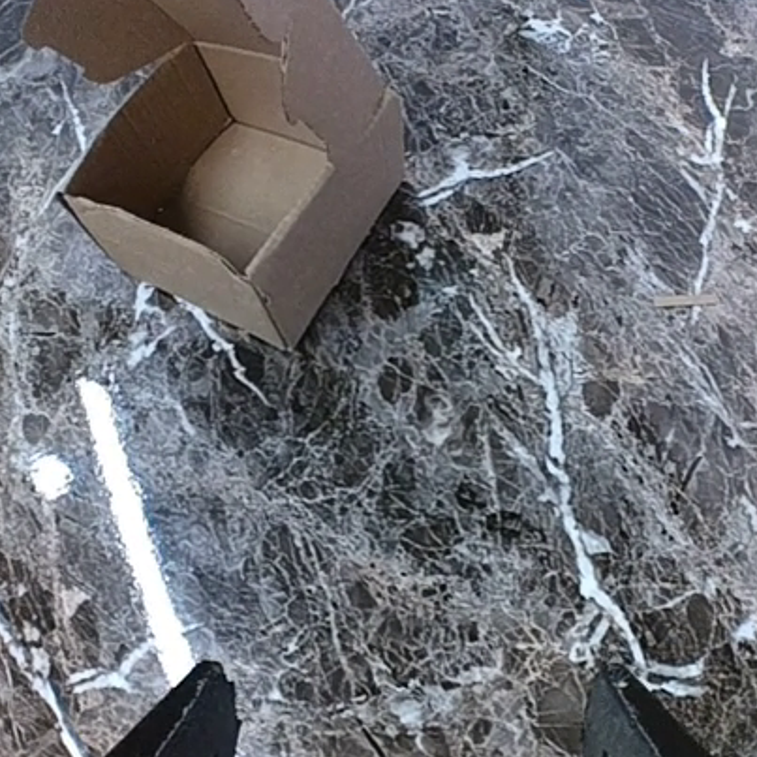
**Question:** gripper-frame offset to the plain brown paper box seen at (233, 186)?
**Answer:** The move that takes the tool tip to the plain brown paper box, in its own frame, is 9.0 cm to the left, 3.9 cm up and 25.1 cm forward.

